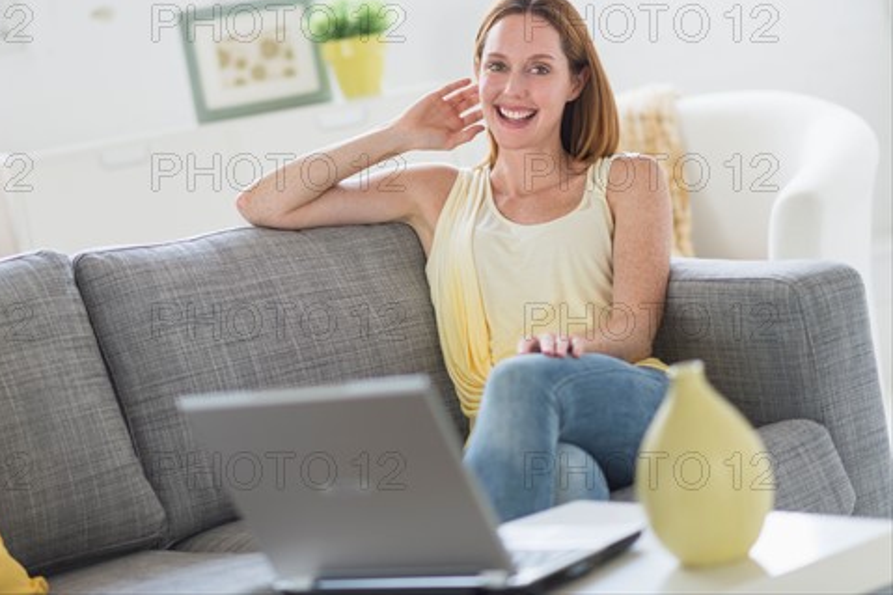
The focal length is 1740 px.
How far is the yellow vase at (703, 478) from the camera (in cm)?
172.0
